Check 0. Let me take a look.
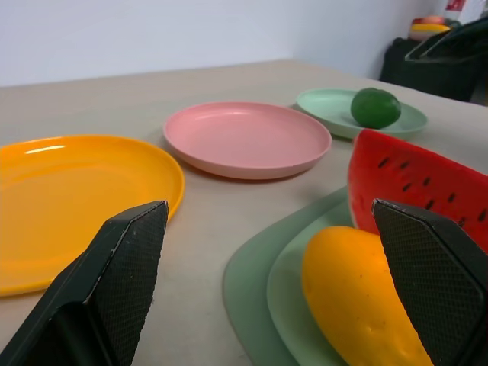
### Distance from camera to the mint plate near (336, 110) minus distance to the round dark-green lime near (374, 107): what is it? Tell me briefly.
About 82 mm further away.

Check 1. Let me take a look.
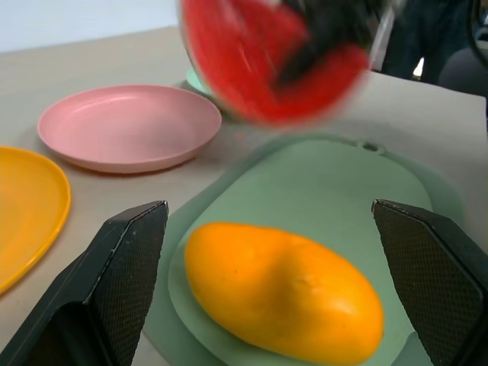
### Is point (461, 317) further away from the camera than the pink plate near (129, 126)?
no

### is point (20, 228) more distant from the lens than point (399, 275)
yes

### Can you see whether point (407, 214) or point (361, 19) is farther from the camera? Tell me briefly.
The farther one is point (361, 19).

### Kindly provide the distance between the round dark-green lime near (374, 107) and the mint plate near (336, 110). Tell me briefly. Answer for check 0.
Straight line: 88 mm.

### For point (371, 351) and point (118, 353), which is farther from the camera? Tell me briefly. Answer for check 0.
Looks like point (371, 351).

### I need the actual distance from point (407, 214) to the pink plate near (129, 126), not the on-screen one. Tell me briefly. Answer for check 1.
approx 332 mm

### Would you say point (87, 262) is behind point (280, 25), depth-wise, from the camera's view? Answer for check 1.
no

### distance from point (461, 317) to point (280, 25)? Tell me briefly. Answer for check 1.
Somewhere around 201 mm.

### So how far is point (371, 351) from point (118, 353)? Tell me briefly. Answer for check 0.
About 94 mm.

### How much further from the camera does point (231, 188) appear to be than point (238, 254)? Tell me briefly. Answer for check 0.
About 73 mm further away.

